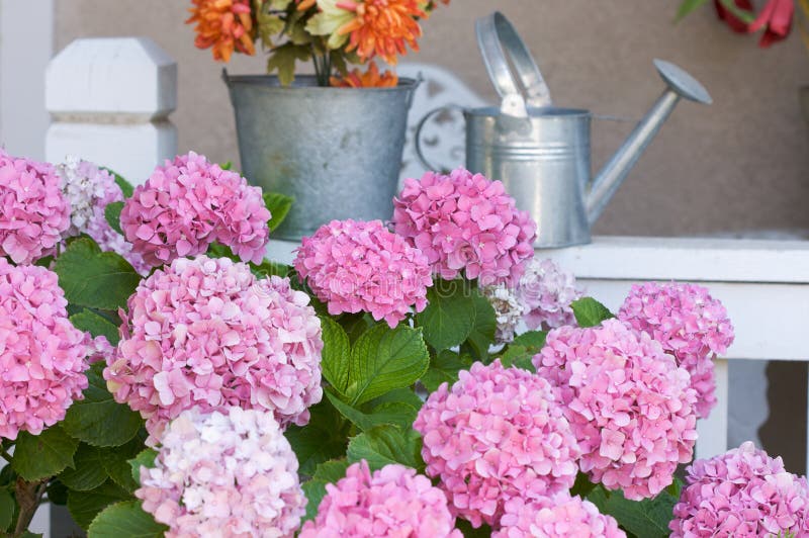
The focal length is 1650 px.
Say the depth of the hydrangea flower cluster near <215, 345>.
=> 5 feet
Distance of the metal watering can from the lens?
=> 7 feet
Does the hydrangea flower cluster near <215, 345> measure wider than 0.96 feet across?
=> nope
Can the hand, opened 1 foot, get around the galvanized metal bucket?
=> yep
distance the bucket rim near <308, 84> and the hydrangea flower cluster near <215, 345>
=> 3 feet
